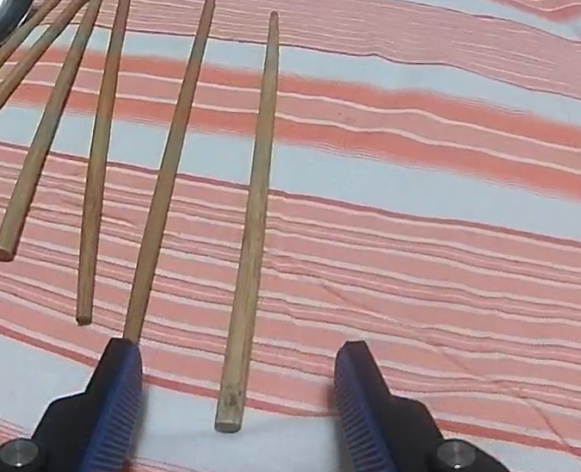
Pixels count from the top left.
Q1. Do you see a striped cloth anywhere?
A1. Yes.

